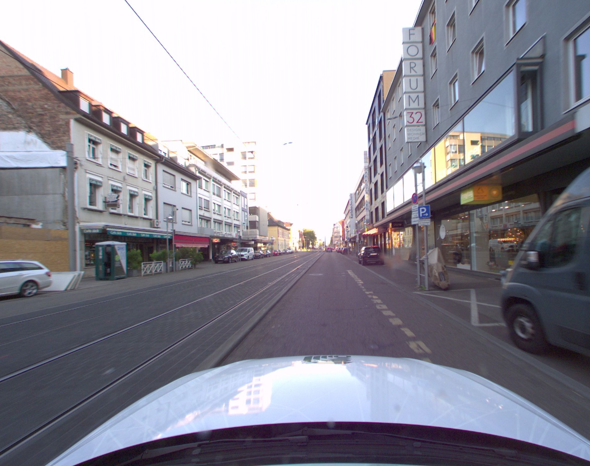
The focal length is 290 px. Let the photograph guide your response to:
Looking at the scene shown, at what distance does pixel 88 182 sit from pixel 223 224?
2565cm

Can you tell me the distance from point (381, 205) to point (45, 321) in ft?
106

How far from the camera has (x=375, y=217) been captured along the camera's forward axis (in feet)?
129

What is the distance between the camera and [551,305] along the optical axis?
3.25 m

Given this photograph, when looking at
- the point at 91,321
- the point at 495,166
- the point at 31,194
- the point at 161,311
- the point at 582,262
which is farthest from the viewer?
the point at 31,194

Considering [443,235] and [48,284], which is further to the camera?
[443,235]

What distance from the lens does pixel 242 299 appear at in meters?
8.43

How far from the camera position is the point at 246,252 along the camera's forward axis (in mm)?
44059

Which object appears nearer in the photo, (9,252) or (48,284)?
(48,284)

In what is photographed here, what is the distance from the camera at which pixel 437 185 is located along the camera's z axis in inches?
589

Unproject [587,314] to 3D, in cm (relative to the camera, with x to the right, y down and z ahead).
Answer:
(312, 85, 277)

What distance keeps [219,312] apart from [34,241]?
16534 mm

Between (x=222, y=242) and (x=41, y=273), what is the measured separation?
33054mm

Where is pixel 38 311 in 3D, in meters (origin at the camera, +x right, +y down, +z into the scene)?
(-6.50, 2.00, 8.09)

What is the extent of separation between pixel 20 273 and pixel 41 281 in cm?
86

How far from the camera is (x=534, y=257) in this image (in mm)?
3495

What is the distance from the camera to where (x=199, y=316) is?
21.5ft

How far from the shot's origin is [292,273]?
16.8 metres

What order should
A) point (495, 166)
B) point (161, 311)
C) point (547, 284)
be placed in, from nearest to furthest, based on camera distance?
point (547, 284) → point (161, 311) → point (495, 166)

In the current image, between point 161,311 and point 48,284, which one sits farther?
point 48,284

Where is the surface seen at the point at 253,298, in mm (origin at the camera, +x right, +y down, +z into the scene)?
(-1154, 1887, 8606)

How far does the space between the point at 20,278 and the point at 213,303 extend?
926 centimetres

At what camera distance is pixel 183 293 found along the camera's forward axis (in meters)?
10.7
